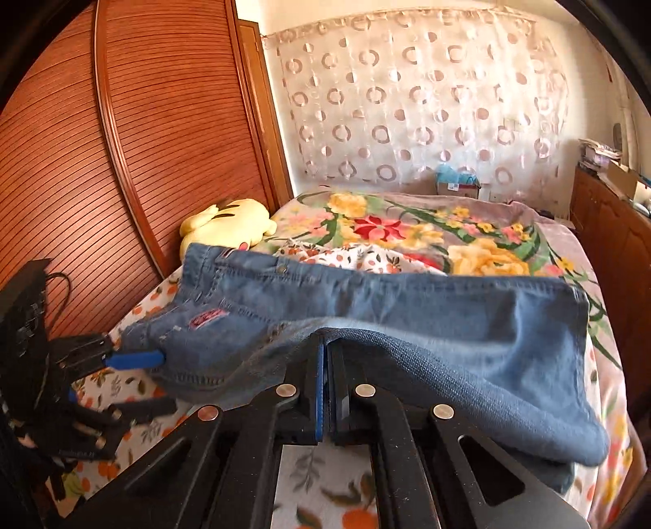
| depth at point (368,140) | 1664 mm |
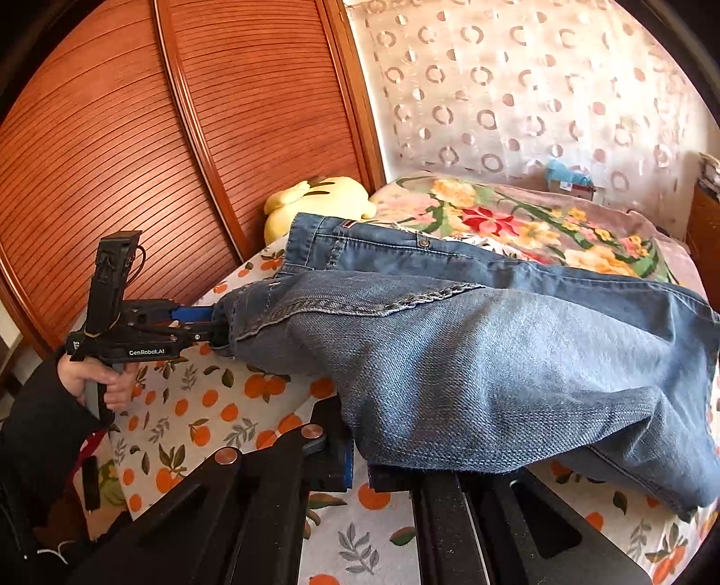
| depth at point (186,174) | 646 mm |
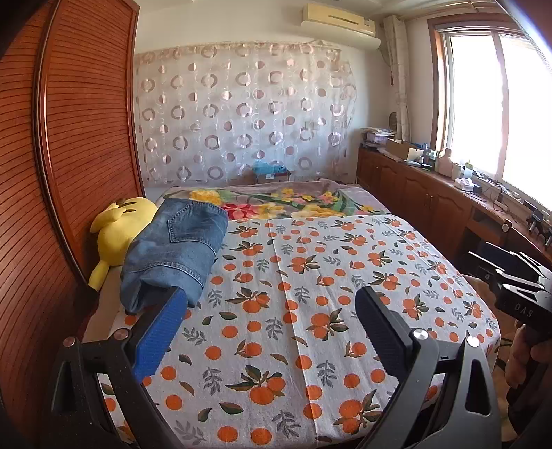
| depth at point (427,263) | 381 mm |
